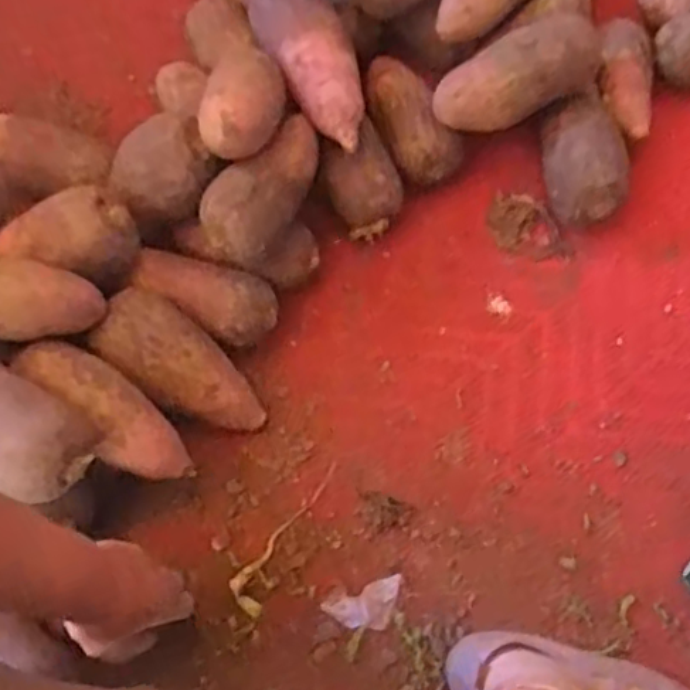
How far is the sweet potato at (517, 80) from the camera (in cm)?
71.4
